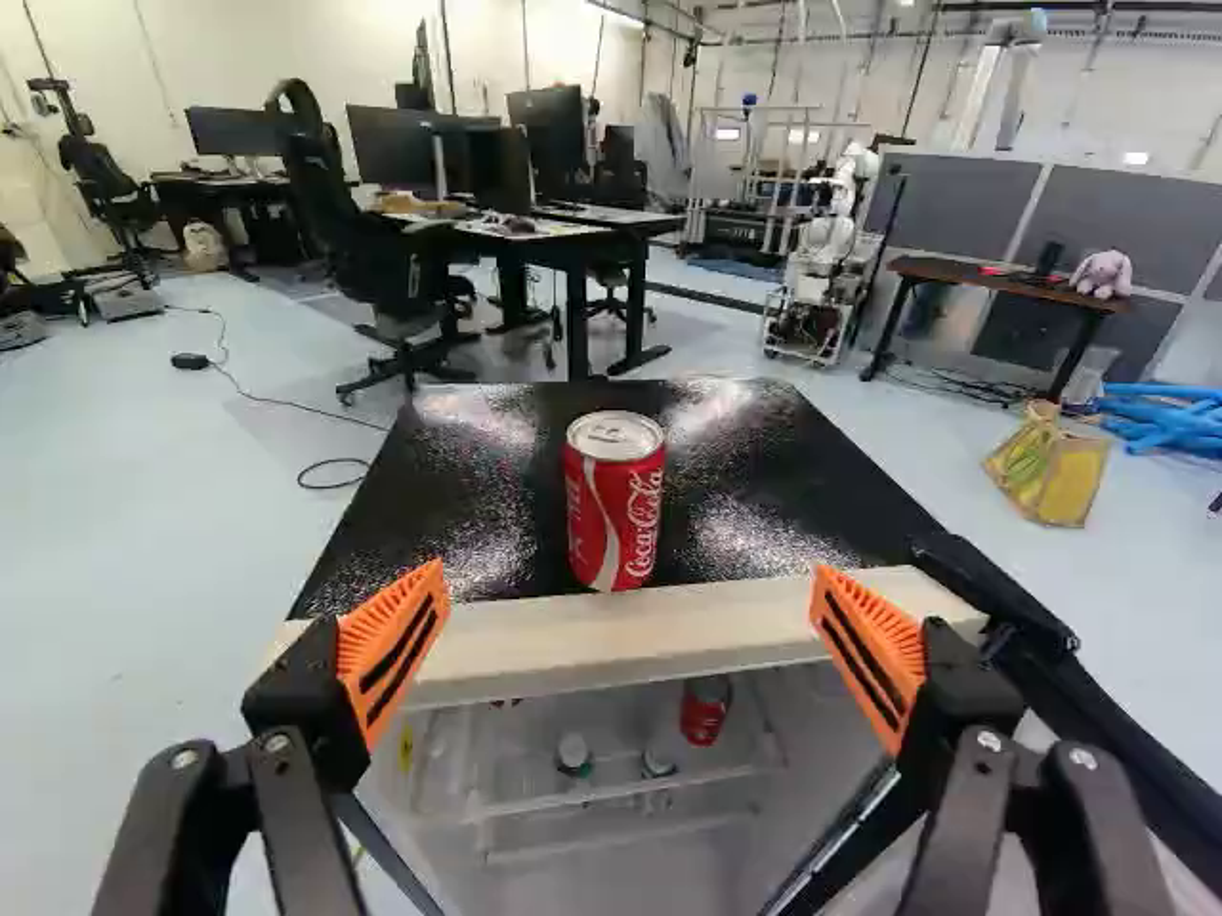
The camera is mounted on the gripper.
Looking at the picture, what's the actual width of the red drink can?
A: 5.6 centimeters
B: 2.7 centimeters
A: 5.6 centimeters
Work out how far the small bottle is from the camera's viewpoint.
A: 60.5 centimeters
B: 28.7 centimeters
A: 60.5 centimeters
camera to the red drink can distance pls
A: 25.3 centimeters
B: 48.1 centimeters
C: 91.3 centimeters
A: 25.3 centimeters
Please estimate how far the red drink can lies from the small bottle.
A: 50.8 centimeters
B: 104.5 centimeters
A: 50.8 centimeters
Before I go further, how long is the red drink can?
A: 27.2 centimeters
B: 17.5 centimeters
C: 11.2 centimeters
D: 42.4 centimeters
C: 11.2 centimeters
